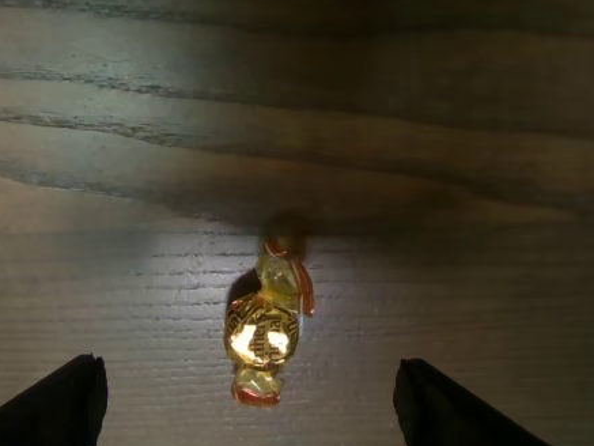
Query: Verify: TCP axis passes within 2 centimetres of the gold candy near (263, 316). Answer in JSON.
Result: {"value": true}
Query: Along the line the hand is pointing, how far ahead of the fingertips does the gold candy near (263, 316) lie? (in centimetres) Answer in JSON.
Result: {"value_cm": 2.7}
